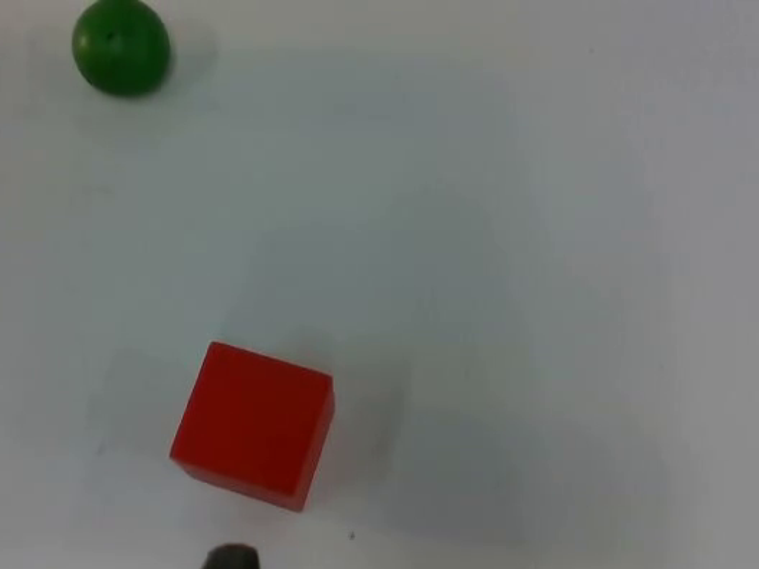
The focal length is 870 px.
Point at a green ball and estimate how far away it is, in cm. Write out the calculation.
Location: (120, 45)
Edge pixels: (72, 49), (173, 49)
Span in pixels = 173 - 72 = 101 px
Actual span: about 4.6 cm
Distance = focal length * actual span / span in pixels = 870 * 4.6 / 101 = 39.6 cm
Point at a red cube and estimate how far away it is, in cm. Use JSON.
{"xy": [253, 426], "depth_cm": 32.5}
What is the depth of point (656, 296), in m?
0.385
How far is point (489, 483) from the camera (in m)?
0.364
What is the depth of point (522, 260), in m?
0.394
